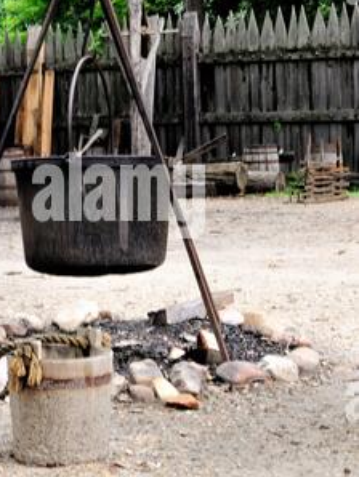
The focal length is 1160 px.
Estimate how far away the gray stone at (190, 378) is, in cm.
509.8
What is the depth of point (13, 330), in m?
6.029
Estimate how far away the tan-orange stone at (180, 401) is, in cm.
482.0
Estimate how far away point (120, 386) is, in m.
5.062
